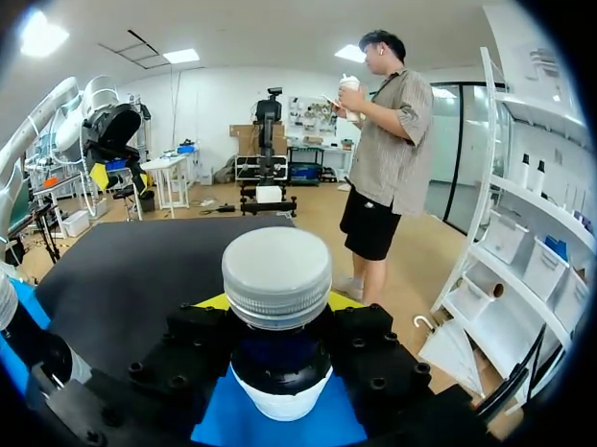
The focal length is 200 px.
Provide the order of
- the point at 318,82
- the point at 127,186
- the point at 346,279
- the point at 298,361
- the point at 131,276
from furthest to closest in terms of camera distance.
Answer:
the point at 318,82 → the point at 127,186 → the point at 346,279 → the point at 131,276 → the point at 298,361

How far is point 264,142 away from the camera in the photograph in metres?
2.220

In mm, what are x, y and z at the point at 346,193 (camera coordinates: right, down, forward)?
(917, -567, 3739)

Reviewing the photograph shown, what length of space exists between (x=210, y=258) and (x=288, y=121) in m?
4.221

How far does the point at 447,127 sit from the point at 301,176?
9.877ft

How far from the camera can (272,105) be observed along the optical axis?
2081 millimetres

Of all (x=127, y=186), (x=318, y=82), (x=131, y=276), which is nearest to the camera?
(x=131, y=276)

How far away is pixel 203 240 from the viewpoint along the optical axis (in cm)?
45.0

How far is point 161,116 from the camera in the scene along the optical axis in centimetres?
305.7

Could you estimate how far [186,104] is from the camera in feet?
10.294

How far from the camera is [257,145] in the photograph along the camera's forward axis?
3.585m

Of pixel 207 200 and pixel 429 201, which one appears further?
pixel 429 201

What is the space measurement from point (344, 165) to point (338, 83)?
202.7cm

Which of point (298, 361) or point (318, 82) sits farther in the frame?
point (318, 82)

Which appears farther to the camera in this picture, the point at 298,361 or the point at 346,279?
the point at 346,279

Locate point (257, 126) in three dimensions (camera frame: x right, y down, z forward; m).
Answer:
(-0.772, -1.879, 3.542)

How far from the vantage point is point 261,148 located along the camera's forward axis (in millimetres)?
2299

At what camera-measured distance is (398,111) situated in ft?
1.838

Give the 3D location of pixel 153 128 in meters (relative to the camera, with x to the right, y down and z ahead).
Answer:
(-3.020, -1.996, 3.089)

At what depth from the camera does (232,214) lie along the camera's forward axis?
2538 mm

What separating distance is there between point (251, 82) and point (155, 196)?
2.905m

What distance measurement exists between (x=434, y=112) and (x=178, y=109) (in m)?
4.917

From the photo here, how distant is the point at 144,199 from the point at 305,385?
2.924 meters
